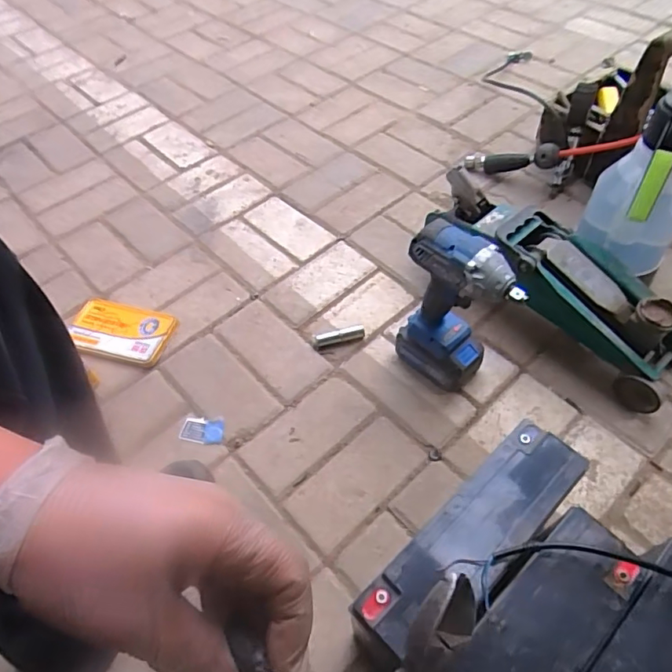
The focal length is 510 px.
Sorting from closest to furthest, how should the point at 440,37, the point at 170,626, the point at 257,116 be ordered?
the point at 170,626 → the point at 257,116 → the point at 440,37

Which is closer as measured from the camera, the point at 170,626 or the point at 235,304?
the point at 170,626

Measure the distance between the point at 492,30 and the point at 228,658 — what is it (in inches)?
61.54

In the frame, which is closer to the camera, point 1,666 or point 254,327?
point 1,666

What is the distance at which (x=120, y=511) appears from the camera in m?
0.193

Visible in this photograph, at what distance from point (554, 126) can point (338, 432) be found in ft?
2.426

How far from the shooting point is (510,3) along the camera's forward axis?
1.461m

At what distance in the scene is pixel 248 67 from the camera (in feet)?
4.378

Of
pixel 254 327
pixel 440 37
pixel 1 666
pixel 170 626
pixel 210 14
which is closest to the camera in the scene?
pixel 170 626

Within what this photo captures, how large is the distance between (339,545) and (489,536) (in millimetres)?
226

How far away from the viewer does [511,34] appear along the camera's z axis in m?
1.315

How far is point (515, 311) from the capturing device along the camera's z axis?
0.791 m

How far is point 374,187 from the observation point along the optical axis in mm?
1007

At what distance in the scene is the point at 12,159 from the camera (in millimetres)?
1151

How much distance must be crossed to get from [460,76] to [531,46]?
8.38 inches

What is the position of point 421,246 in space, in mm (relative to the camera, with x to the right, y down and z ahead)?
(100, -104, 587)

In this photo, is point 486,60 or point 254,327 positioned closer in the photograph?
point 254,327

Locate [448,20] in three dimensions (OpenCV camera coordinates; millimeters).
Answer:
(322, -905, 1446)

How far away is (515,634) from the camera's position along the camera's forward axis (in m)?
0.402

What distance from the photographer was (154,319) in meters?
0.825

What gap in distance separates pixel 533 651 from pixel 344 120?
106.7 centimetres

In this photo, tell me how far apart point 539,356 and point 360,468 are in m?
0.320

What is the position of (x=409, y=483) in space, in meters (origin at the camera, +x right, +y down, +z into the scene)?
(0.095, 0.191, 0.654)
